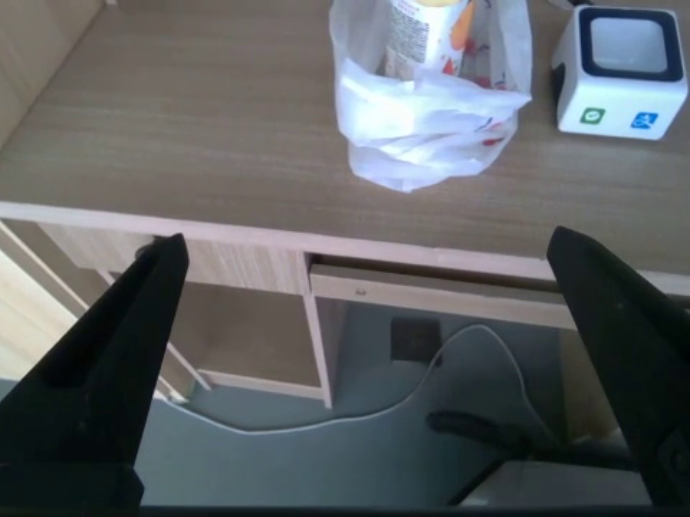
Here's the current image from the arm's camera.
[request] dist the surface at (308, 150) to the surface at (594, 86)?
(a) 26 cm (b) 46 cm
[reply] (a) 26 cm
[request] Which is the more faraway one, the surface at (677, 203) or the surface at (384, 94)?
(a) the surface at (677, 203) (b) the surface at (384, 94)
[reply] (a) the surface at (677, 203)
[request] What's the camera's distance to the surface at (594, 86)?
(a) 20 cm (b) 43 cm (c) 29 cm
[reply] (b) 43 cm
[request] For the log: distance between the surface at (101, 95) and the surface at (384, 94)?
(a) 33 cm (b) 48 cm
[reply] (a) 33 cm
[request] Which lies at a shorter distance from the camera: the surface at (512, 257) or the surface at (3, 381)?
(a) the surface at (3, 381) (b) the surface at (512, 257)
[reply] (b) the surface at (512, 257)
